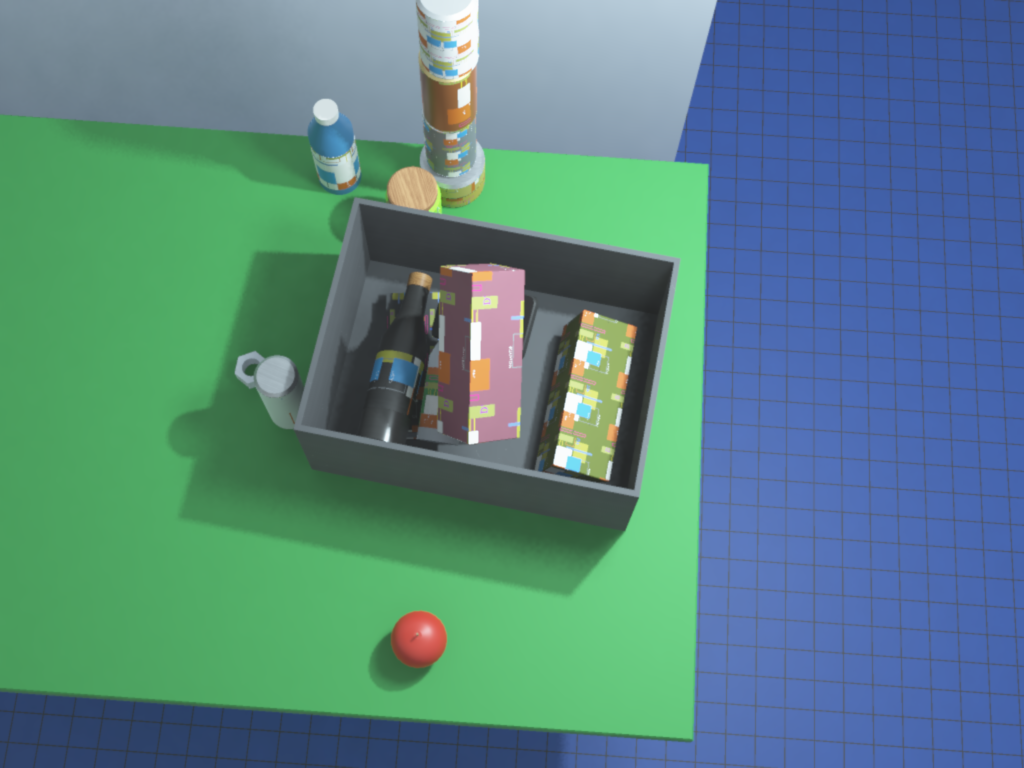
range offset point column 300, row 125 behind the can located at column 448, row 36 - 0.97m.
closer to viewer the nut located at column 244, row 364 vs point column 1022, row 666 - The nut located at column 244, row 364.
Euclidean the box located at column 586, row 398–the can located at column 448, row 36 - 0.47m.
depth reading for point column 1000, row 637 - 2.32m.
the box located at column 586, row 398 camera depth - 1.67m.
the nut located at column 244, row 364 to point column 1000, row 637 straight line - 1.37m.
